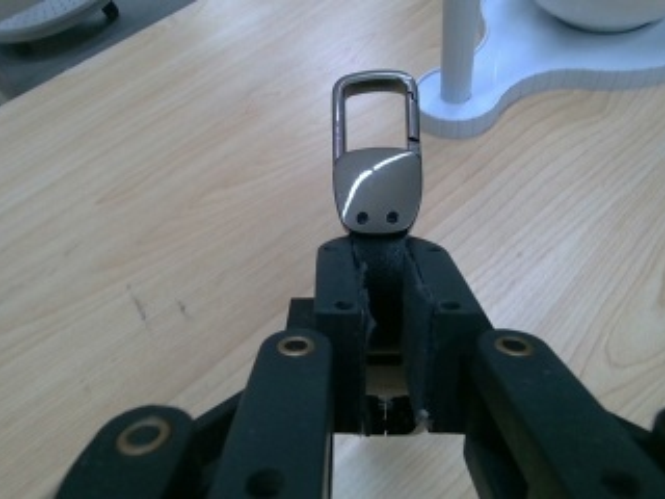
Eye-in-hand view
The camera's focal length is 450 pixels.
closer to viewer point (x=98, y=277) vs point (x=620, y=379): point (x=620, y=379)
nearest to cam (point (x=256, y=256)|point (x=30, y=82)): point (x=256, y=256)
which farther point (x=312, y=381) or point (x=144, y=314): point (x=144, y=314)
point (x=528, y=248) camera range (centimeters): 24.4
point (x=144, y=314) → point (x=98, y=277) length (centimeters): 4.6
